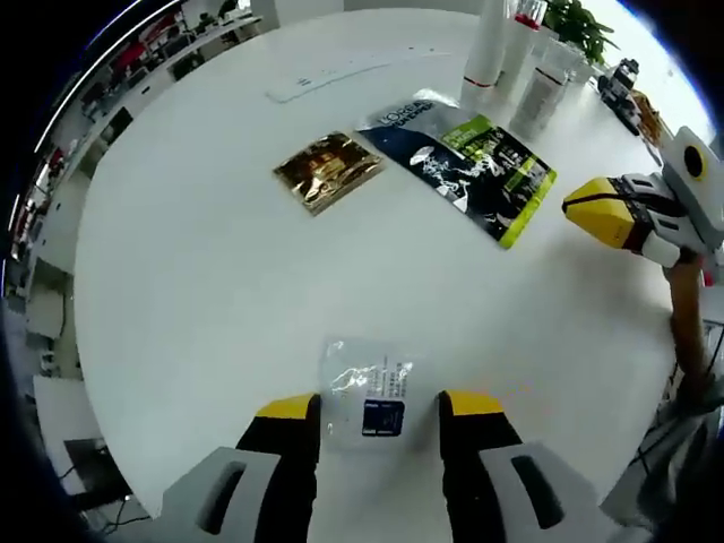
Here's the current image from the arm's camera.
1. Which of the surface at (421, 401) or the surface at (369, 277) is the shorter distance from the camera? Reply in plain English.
In this photo, of the surface at (421, 401) and the surface at (369, 277), the one closer to the camera is the surface at (421, 401).
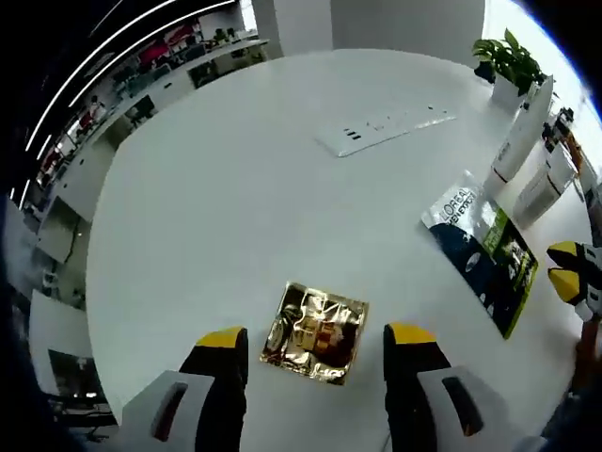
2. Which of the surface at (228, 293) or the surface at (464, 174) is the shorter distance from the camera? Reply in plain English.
In this photo, of the surface at (228, 293) and the surface at (464, 174), the one closer to the camera is the surface at (228, 293).
